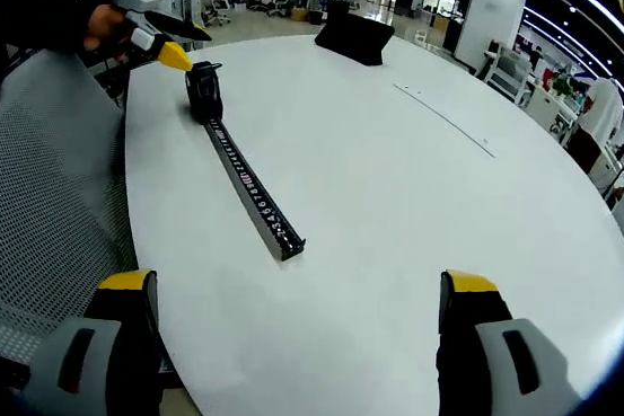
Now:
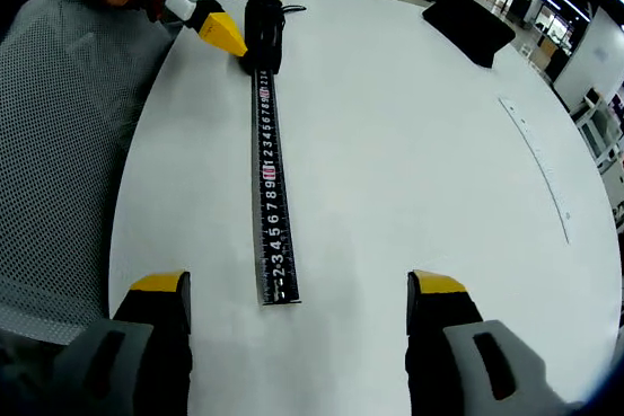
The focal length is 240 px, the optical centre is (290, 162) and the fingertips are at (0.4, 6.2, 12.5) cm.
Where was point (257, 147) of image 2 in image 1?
[232, 166]
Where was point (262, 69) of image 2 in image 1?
[210, 118]
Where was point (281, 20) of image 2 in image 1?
[215, 76]
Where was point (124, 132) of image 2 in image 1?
[112, 198]
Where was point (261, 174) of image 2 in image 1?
[242, 183]
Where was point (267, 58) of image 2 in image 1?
[212, 109]
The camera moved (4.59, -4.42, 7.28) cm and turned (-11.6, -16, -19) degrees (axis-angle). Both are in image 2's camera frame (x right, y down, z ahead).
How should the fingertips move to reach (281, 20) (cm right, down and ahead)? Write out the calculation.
Same point in image 1: (215, 76)
Lens distortion: too large to triangulate
Estimated depth ≈ 24.0 cm
Right of the camera ≈ -1.0 cm
Down from the camera ≈ -16.3 cm
Offset = (right, down, depth) - fingertips = (-1.0, -16.3, 24.0) - (0.4, 6.2, 12.5) = (-1.4, -22.5, 11.5) cm
Is that point where the fingertips would close? no
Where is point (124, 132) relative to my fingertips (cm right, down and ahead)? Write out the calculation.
Same point in image 1: (112, 198)
Lens distortion: too large to triangulate
Estimated depth ≈ 23.4 cm
Right of the camera ≈ -19.7 cm
Down from the camera ≈ -3.6 cm
Offset = (right, down, depth) - fingertips = (-19.7, -3.6, 23.4) - (0.4, 6.2, 12.5) = (-20.1, -9.8, 10.9) cm
Is that point where the fingertips would close? no
